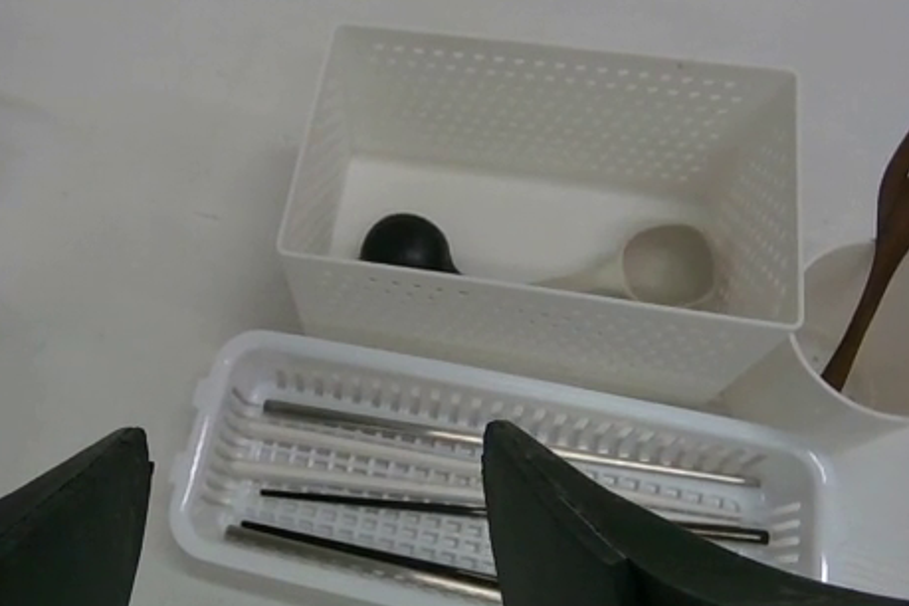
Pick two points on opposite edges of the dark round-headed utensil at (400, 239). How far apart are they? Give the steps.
Actual span: about 4.1 cm
Opposite edges: (365, 235), (448, 245)
Span in pixels = sqrt((448 - 365)^2 + (245 - 235)^2) = 84 px
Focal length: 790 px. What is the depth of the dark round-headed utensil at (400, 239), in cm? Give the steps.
Depth = focal length * actual span / span in pixels = 790 * 4.1 / 84 = 38.6 cm
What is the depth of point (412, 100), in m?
0.387
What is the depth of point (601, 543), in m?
0.087
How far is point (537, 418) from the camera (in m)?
0.356
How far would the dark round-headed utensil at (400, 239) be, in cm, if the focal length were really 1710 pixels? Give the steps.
Depth = focal length * actual span / span in pixels = 1710 * 4.1 / 84 = 83.5 cm
